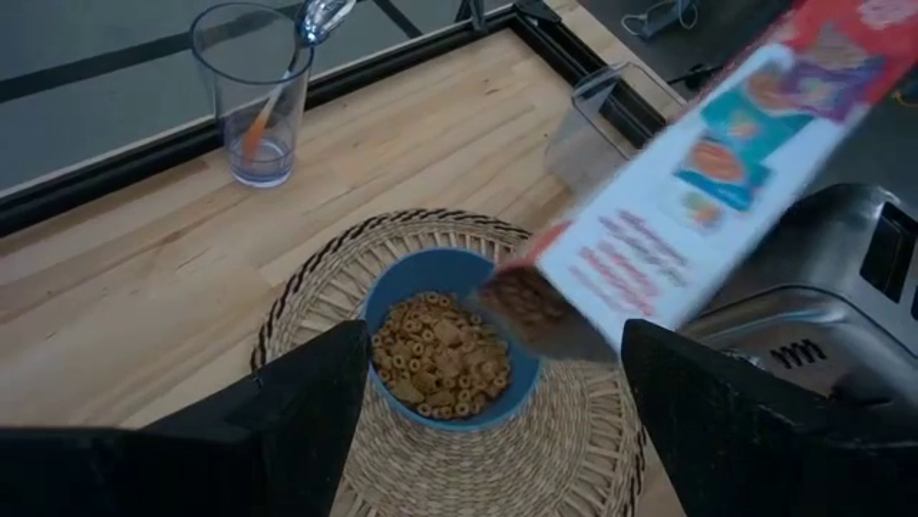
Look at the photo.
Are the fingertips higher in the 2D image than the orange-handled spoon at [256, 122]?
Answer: No.
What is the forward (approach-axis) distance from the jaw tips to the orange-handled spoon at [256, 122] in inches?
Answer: Around 11.5 inches to go.
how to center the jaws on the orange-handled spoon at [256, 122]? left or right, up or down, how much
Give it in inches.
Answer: That's 7.0 inches to the left and 1.3 inches up.
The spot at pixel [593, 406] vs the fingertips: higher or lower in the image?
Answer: In the image, the spot at pixel [593, 406] appears lower than the fingertips.
